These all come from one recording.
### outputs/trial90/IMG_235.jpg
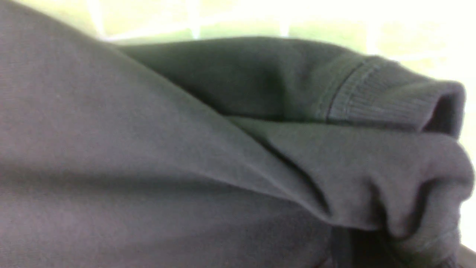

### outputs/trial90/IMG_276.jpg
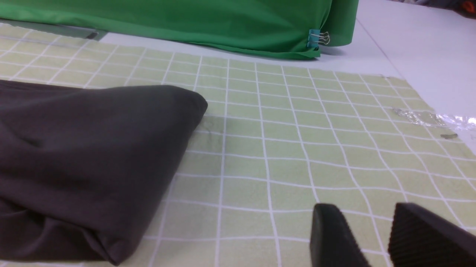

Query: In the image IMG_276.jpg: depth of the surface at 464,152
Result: 17.9 inches.
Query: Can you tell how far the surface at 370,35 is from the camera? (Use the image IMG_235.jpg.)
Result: 7.3 inches.
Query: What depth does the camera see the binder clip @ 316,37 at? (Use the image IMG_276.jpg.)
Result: 25.7 inches.
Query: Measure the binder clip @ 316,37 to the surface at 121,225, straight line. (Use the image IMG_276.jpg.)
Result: 21.0 inches.
